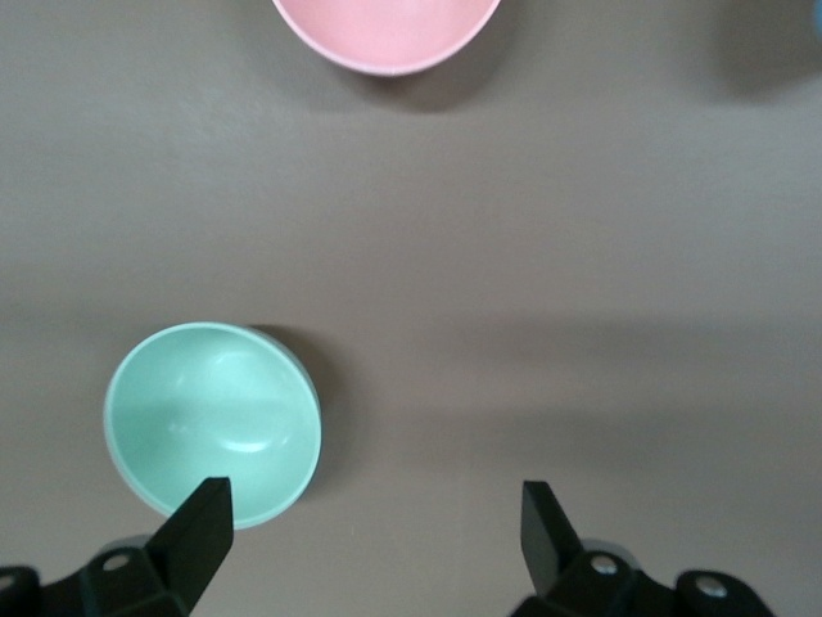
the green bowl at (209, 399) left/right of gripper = left
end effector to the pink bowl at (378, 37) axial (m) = 0.157
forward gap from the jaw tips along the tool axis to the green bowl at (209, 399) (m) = 0.190
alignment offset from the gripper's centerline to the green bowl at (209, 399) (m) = left by 0.134 and down by 0.026
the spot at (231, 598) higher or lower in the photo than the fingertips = lower
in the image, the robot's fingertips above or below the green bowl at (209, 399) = below
